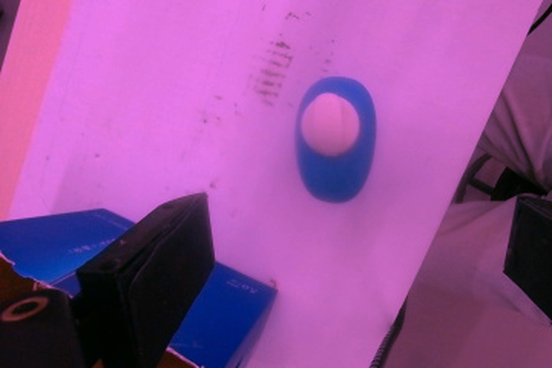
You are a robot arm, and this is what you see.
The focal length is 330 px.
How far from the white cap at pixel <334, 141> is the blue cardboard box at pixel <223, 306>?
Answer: ~22.7 centimetres
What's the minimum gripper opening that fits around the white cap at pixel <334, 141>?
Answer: I'd say 3.3 centimetres.
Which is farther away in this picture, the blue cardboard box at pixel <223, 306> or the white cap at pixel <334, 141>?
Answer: The blue cardboard box.
